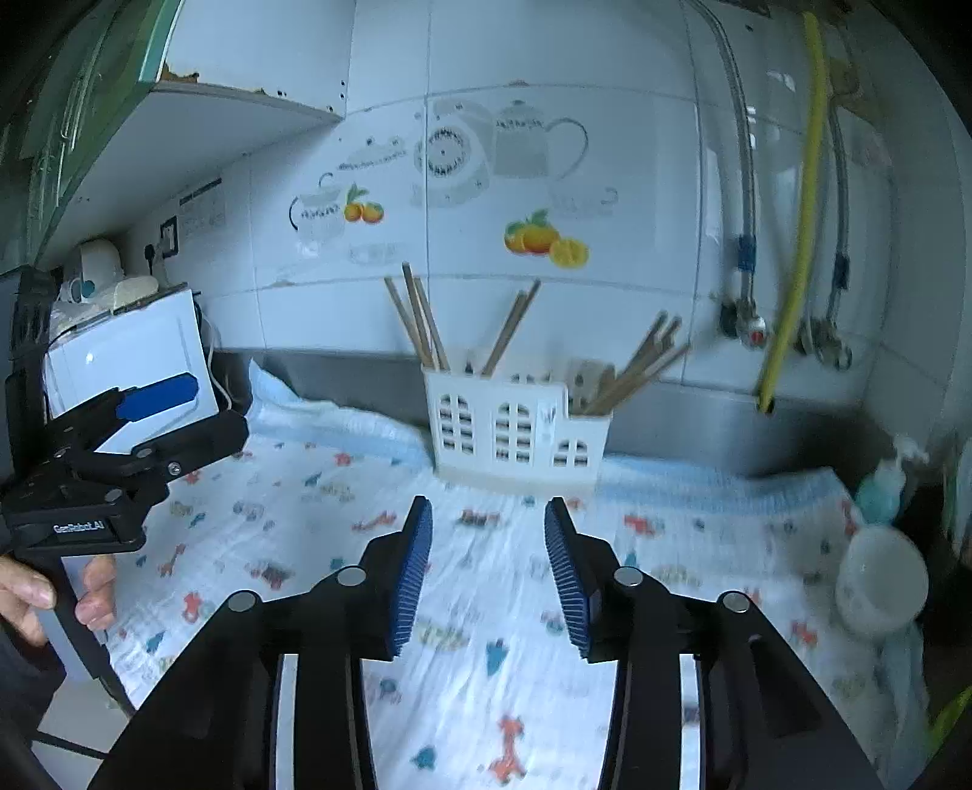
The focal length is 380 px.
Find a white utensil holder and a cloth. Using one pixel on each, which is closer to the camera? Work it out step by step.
White utensil holder: at (508, 431), depth ≈ 37.7 cm
Cloth: at (487, 697), depth ≈ 20.7 cm
Compare the depths: 20.7 < 37.7
Closer: cloth
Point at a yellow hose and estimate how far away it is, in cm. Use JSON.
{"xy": [781, 344], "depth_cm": 34.5}
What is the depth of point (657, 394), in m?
0.416
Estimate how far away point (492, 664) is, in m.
0.232
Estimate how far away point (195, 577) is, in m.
0.271
